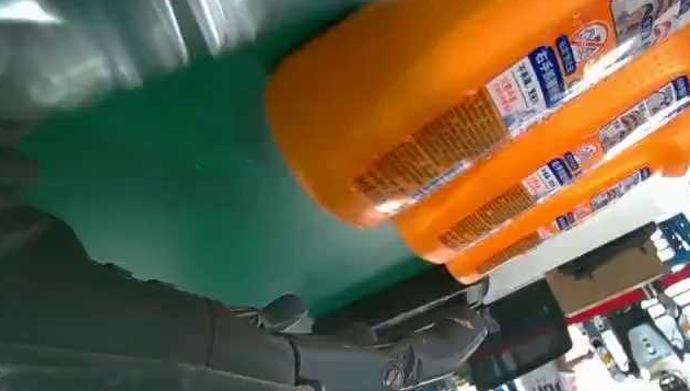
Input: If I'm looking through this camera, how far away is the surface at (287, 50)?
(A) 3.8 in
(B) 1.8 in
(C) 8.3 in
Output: C
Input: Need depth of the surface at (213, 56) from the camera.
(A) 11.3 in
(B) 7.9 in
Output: B
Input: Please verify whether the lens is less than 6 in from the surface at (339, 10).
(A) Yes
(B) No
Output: B
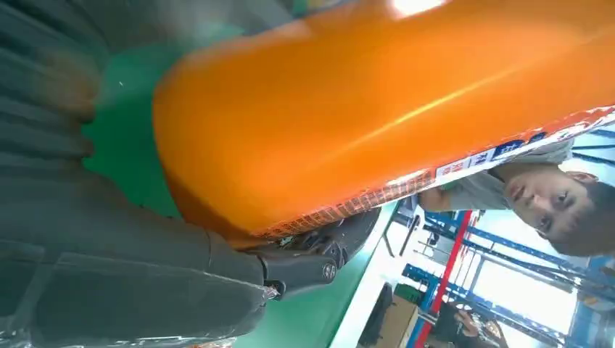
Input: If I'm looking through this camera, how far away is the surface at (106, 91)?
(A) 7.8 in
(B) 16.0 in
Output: A
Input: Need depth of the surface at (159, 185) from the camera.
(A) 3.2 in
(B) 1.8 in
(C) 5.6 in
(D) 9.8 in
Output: D
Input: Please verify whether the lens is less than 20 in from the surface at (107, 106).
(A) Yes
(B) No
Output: A
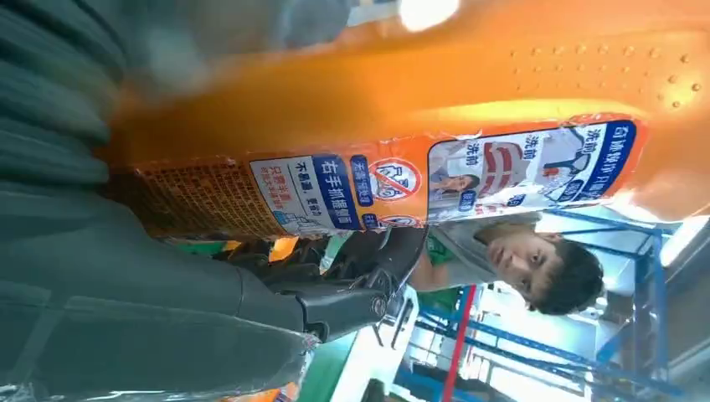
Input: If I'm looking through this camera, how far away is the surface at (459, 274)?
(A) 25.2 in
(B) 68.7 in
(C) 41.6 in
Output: C
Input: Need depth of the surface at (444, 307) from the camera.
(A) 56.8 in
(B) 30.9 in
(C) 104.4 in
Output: C
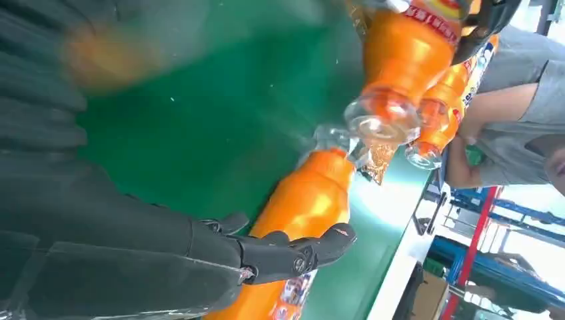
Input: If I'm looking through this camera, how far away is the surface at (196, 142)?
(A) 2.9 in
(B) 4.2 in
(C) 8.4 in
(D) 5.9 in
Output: C
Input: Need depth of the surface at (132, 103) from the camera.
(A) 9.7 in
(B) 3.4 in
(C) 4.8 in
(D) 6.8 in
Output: D
